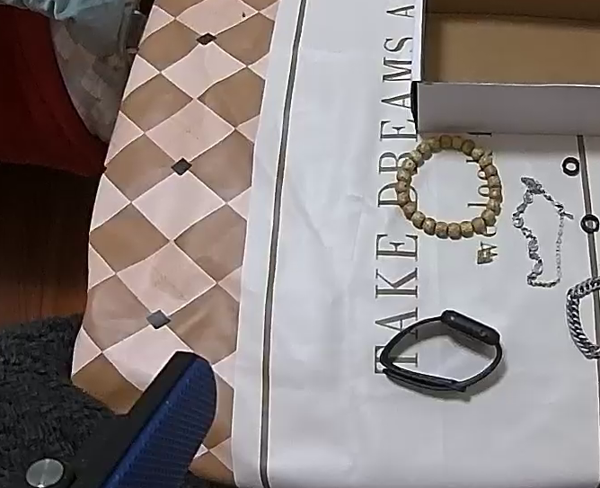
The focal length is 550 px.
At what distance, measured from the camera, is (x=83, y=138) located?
25.76 inches

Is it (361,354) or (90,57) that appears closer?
(361,354)

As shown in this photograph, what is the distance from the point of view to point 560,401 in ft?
1.054

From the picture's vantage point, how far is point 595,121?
34.4 cm

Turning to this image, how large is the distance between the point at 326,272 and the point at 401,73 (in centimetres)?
16.8

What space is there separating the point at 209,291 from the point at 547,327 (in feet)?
0.770

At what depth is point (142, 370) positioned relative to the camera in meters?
0.377

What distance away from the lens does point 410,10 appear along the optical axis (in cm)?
42.9

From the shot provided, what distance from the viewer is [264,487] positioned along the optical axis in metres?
0.349

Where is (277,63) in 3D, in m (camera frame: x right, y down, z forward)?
(-0.022, -0.146, 0.438)

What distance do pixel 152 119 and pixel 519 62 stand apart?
1.001ft

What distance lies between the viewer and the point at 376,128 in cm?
40.3

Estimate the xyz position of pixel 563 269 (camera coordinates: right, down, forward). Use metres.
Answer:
(0.178, 0.019, 0.344)

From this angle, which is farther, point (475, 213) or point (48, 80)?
point (48, 80)

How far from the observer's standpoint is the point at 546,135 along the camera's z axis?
1.224 feet

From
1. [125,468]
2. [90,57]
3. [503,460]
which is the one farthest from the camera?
[90,57]

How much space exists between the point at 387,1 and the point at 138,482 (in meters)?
0.439
